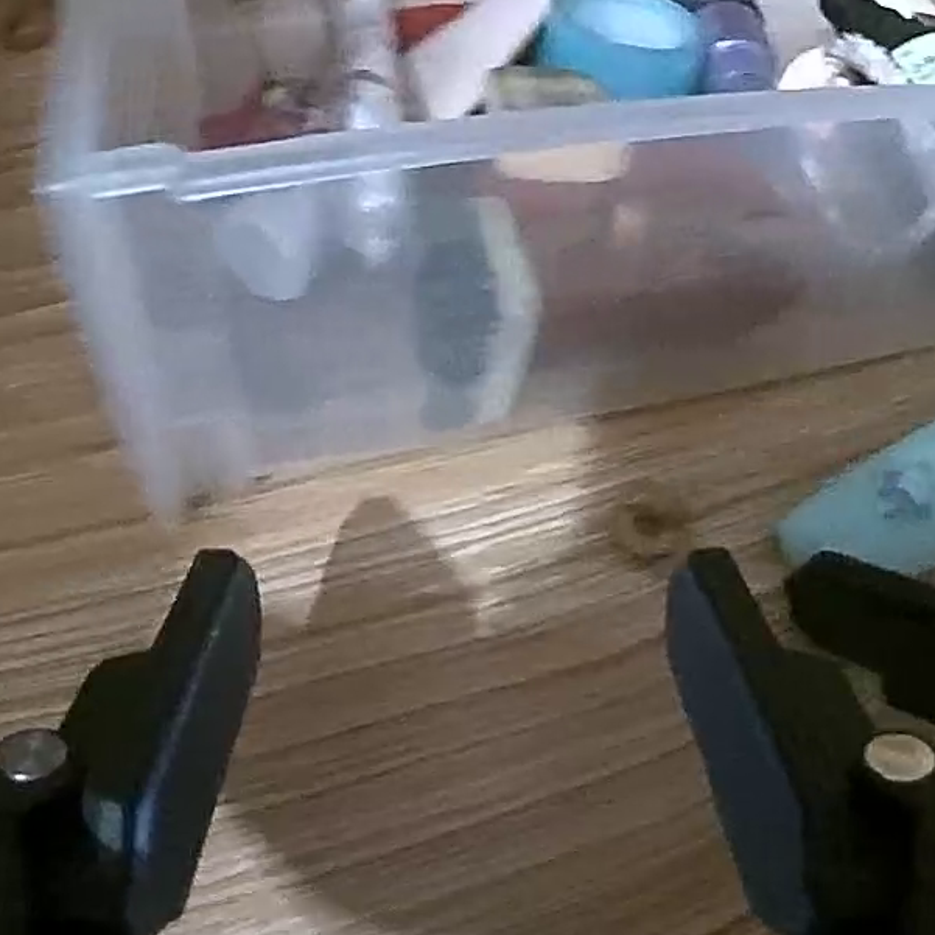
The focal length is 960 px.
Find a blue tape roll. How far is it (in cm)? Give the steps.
Pixel: (640, 44)
Edges: (549, 16), (699, 66)
Size in pixels = √((699 − 549)² + (66 − 16)²) = 158 px
Real size ≈ 3.8 cm
Distance = focal length × real size / size in pixels = 960 × 3.8 / 158 = 23.1 cm
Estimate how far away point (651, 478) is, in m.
0.173
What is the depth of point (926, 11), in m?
0.270
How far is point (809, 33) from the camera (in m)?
0.281
